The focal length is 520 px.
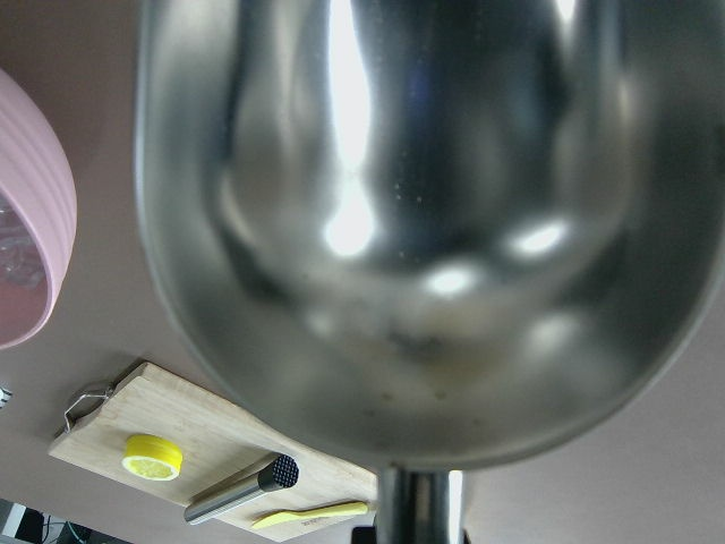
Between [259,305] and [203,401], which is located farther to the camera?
[203,401]

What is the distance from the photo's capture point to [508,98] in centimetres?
14.2

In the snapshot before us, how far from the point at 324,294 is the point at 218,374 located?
0.032 meters

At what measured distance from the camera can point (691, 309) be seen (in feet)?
0.435

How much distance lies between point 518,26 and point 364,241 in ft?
0.234

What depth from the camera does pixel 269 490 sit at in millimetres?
533

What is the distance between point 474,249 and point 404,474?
0.193 ft

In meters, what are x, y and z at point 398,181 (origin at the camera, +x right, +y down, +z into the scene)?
(0.009, -0.024, 0.140)

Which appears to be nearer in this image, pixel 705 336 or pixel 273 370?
pixel 273 370

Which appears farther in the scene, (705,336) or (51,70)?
(705,336)

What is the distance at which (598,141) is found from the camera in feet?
0.461

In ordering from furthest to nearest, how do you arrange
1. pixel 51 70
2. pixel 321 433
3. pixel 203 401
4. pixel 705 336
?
1. pixel 203 401
2. pixel 705 336
3. pixel 51 70
4. pixel 321 433

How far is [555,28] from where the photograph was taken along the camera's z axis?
14.2cm

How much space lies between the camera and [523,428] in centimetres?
11.2

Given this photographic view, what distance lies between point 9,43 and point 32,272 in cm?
12.6

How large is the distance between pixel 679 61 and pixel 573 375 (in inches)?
3.34

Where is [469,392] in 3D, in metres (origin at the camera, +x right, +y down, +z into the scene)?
(0.023, 0.027, 0.116)

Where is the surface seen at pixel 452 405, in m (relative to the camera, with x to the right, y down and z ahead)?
(0.019, 0.029, 0.113)

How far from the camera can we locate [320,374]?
0.388 ft

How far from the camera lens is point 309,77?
0.146m

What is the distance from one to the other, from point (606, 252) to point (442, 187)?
45 mm

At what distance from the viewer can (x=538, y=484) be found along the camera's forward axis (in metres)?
0.576

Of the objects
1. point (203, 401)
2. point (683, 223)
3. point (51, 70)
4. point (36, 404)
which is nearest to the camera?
point (683, 223)
